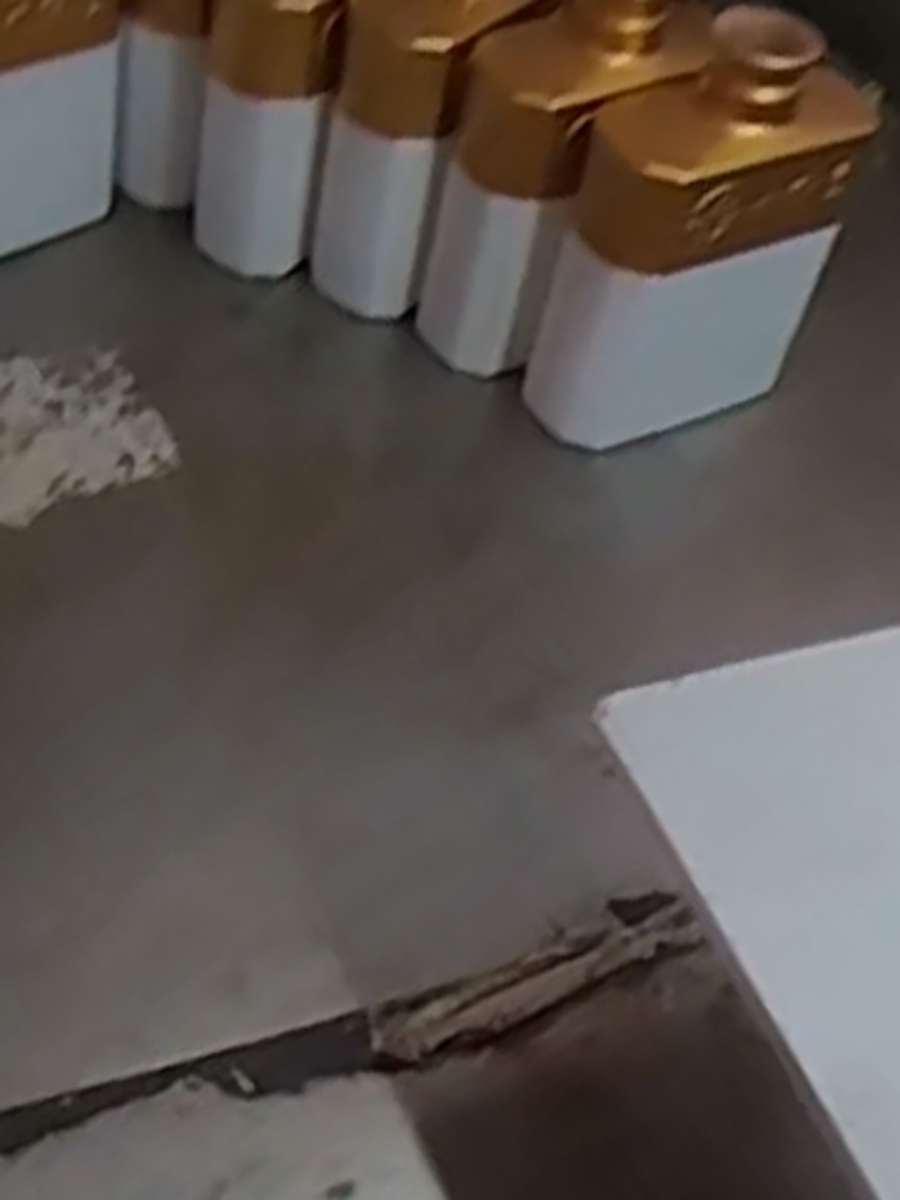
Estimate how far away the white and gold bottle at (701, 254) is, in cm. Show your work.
Edges: (766, 6), (604, 451)
Real span ≈ 17.9 cm
Apparent span = √((766 - 604)² + (451 - 6)²) = 474 px
Focal length ≈ 1570 px
Distance = focal length · real span / apparent span = 1570 · 17.9 / 474 = 59.3 cm
